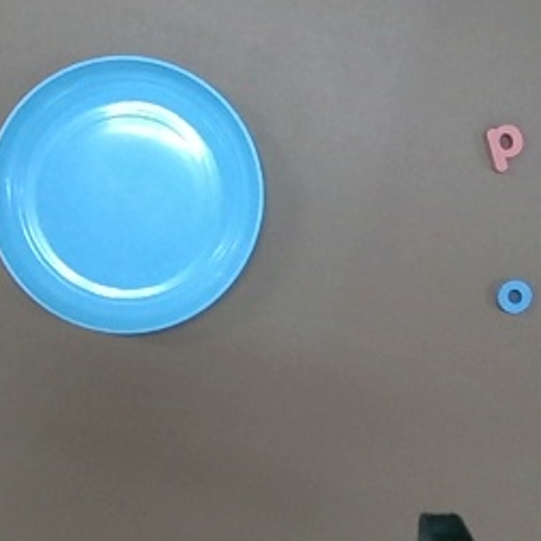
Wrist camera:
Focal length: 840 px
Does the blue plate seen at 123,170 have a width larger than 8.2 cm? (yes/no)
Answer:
yes
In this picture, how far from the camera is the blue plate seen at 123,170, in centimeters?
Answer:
61 cm
